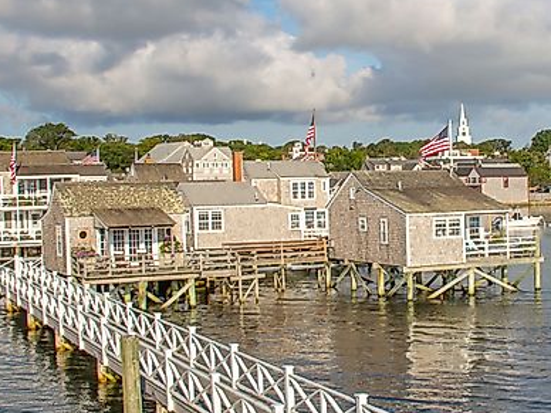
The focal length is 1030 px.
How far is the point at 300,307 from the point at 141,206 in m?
11.7

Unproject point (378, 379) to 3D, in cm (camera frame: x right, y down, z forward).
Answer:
(339, 571, 3411)

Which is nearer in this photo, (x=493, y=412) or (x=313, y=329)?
(x=493, y=412)

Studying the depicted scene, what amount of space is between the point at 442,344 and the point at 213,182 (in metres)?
27.3

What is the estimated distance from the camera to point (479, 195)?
181 ft

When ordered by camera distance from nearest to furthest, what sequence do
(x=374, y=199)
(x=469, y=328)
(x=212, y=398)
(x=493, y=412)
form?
(x=212, y=398) → (x=493, y=412) → (x=469, y=328) → (x=374, y=199)

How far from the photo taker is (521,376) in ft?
110

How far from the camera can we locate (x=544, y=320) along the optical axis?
45679 millimetres

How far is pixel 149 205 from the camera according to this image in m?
59.0

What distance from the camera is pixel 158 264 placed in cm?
5323

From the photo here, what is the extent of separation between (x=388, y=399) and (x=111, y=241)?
92.8ft

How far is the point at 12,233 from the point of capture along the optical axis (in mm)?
80041

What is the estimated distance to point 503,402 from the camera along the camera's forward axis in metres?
30.2

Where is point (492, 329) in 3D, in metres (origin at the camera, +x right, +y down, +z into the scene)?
(9.18, 5.28, 43.43)

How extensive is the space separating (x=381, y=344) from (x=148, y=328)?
1183cm

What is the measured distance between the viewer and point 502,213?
171 ft

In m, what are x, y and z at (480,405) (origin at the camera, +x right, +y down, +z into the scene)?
(5.99, 5.83, 29.95)

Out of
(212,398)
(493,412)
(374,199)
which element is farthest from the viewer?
(374,199)

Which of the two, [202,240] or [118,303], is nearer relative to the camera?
[118,303]

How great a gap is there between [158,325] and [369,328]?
16008mm

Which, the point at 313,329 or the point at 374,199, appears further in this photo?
the point at 374,199

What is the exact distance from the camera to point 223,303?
178 feet

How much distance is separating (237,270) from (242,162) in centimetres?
1974
